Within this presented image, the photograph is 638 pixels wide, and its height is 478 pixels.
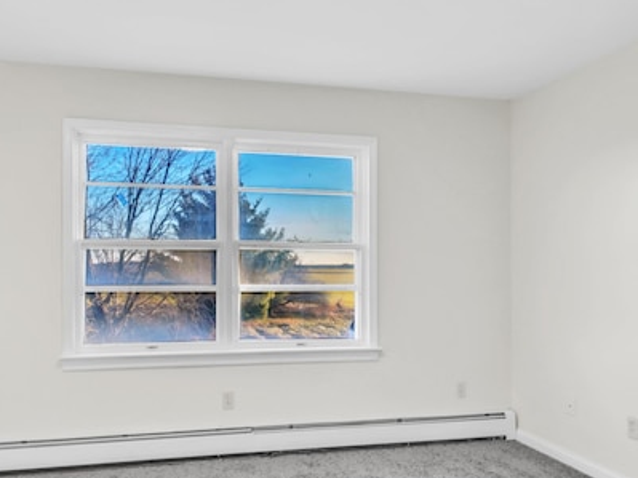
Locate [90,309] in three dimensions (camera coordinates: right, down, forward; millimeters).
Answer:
(-1463, 449, 3247)

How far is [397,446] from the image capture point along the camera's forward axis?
12.0 feet

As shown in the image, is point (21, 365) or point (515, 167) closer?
point (21, 365)

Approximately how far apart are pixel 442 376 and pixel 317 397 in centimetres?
93

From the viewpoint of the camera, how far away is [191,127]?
3322mm

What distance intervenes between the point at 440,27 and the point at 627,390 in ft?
7.26

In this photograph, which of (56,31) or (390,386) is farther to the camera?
(390,386)

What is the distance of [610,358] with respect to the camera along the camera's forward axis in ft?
10.5

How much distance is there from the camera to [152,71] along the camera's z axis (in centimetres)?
321

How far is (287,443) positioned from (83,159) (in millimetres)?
2251

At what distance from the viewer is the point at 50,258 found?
3.07 m

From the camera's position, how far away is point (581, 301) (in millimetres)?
3410

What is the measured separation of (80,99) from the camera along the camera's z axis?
3.12 meters

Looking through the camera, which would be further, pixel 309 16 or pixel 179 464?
pixel 179 464

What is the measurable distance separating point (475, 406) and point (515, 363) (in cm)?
43

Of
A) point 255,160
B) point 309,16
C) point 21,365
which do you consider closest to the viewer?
point 309,16

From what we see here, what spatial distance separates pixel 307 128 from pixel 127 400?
2.11 metres

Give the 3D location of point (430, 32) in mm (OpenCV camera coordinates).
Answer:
(576, -1079, 2768)

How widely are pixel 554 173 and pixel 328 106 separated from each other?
1.55 m

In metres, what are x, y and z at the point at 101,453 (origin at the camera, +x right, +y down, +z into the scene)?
(-1.31, 1.28, 3.09)

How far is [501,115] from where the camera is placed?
4024 mm

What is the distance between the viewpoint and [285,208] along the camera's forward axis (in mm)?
3660

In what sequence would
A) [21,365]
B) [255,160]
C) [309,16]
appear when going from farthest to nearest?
[255,160] → [21,365] → [309,16]
